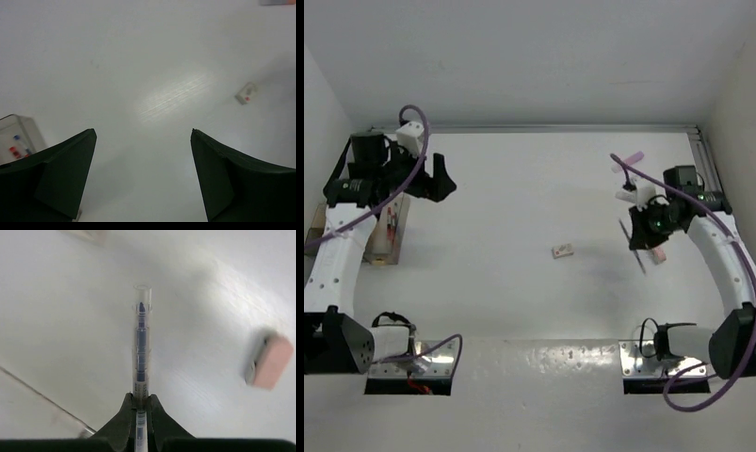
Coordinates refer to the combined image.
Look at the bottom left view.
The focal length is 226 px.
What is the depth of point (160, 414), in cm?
10.6
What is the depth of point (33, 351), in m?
0.323
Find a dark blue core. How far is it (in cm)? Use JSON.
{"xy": [141, 349], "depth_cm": 11.4}
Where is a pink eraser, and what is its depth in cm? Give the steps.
Location: (268, 360)
Edge pixels: (252, 385), (283, 336)
Size in pixels = √((283 - 252)² + (385 - 336)²) = 58 px
Real size ≈ 6.0 cm
Distance = focal length × real size / size in pixels = 226 × 6.0 / 58 = 23.4 cm
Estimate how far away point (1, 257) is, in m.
0.283
